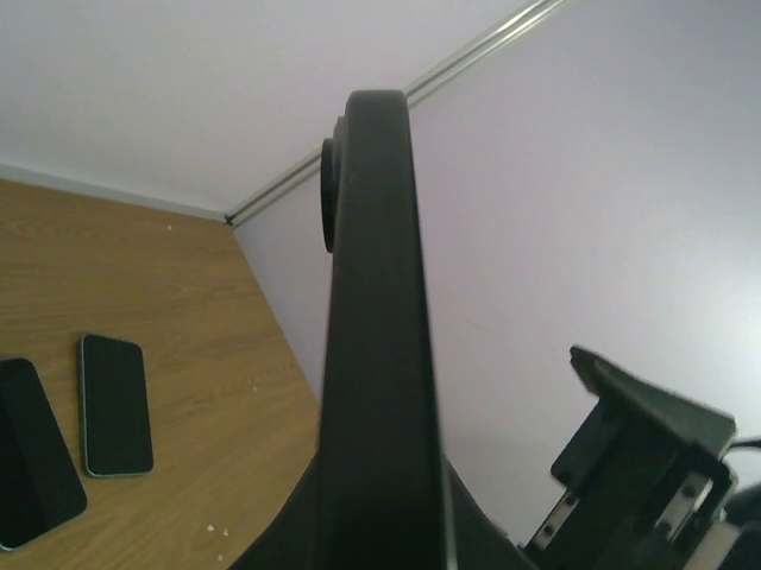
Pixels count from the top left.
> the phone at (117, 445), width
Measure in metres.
0.070 m
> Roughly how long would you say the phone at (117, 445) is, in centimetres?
14.4 cm
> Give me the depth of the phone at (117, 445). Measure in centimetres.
44.5 cm
